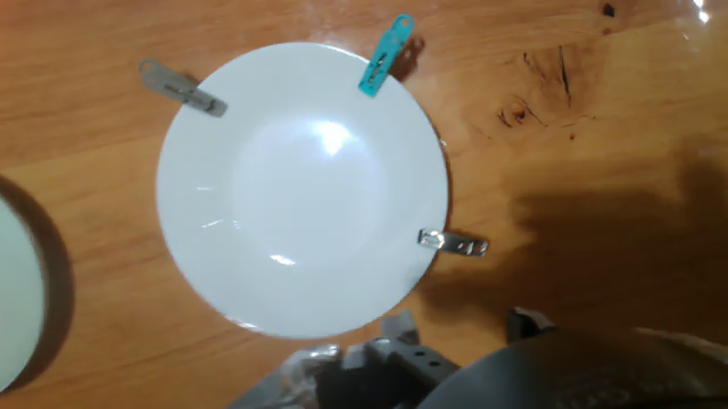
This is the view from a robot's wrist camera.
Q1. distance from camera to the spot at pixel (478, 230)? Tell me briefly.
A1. Its depth is about 38.3 cm.

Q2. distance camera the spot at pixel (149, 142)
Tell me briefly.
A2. Looks like 39.8 cm.

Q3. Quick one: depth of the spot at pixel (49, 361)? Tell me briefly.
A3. I'd say 42.8 cm.

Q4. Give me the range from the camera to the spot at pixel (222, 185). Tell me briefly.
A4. 38.3 cm from the camera.

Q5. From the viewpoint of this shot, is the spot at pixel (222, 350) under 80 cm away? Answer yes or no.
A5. Yes.

